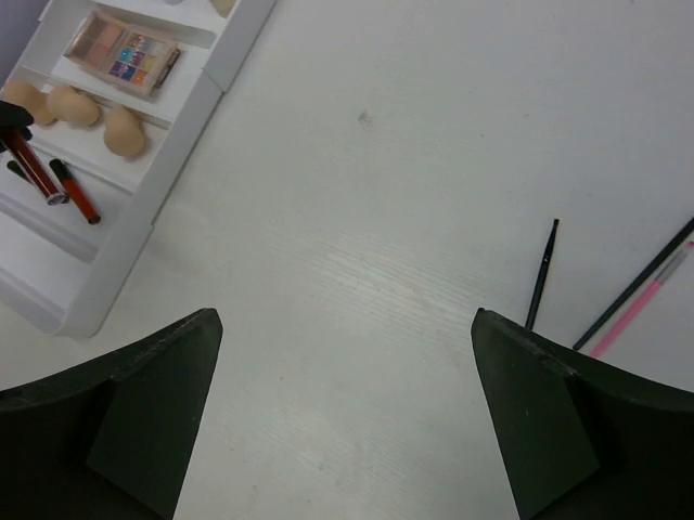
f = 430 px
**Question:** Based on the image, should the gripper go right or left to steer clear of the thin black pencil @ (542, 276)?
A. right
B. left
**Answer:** B

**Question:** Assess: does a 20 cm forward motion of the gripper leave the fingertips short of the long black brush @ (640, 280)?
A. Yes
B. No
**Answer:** B

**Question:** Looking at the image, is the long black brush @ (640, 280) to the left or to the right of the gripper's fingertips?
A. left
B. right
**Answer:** B

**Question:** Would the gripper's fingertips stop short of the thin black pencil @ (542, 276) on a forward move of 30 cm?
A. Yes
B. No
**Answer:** B

